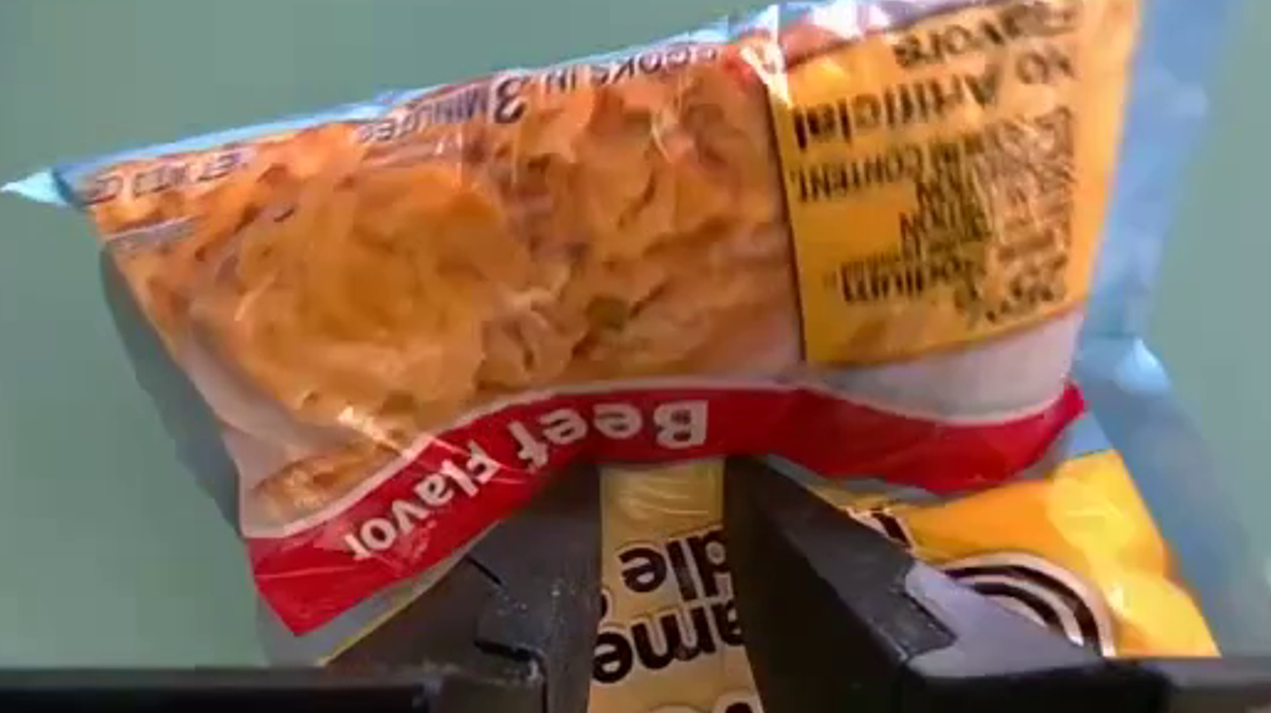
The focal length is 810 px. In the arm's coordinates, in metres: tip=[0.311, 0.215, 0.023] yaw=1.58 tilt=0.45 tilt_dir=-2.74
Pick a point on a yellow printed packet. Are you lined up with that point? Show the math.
Yellow printed packet: pixel (674, 642)
Where the gripper would land: (679, 508)
Gap right in the picture ≈ 0.001 m
Gap up in the picture ≈ -0.015 m
Picture right, in the arm's axes = (cos(yaw), sin(yaw)) = (cos(1.58), sin(1.58)) = (-0.009, 1.000)
Picture up, in the arm's axes = (-sin(yaw), cos(yaw)) = (-1.000, -0.009)
Move = gap right × picture right + gap up × picture up = 0.001 × (-0.009, 1.000) + (-0.015) × (-1.000, -0.009) = (0.015, 0.001) m
Target = tip + move = (0.311, 0.215) + (0.015, 0.001) = (0.326, 0.216) m
Distance to move = √(0.015² + 0.001²) = 0.015 m
Lined up (within 0.02 m)? 0.015 < 0.02, so yes
